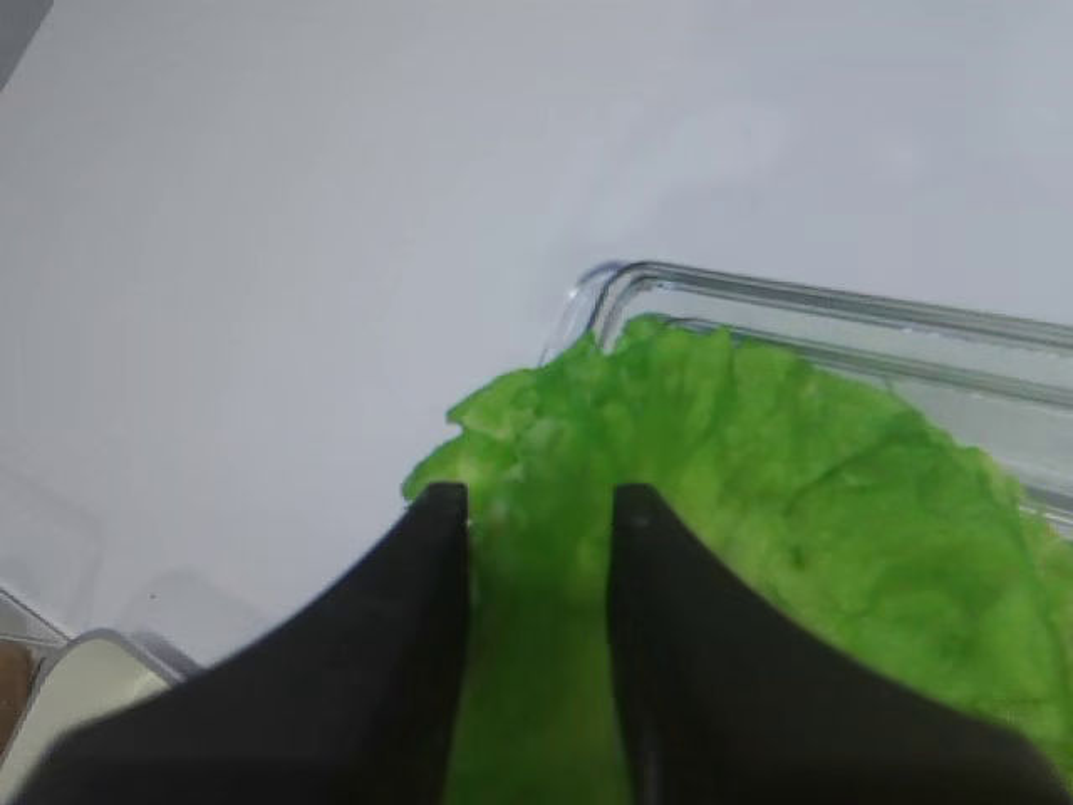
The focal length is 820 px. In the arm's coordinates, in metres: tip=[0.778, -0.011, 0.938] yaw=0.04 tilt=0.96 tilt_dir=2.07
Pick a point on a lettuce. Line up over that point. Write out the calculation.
Lettuce: at (881, 532)
Spot straight below the gripper: (537, 545)
Gap right in the picture ≈ 0.040 m
Gap up in the picture ≈ 0.007 m
Picture right, in the arm's axes = (cos(yaw), sin(yaw)) = (cos(0.04), sin(0.04)) = (0.999, 0.040)
Picture up, in the arm's axes = (-sin(yaw), cos(yaw)) = (-0.040, 0.999)
Move = gap right * picture right + gap up * picture up = 0.040 * (0.999, 0.040) + 0.007 * (-0.040, 0.999) = (0.040, 0.009) m
New position = tip + move = (0.778, -0.011) + (0.040, 0.009) = (0.818, -0.002) m
Distance to move = sqrt(0.040^2 + 0.009^2) = 0.041 m
Already lined up (within 0.02 m)? 0.041 >= 0.02, so no
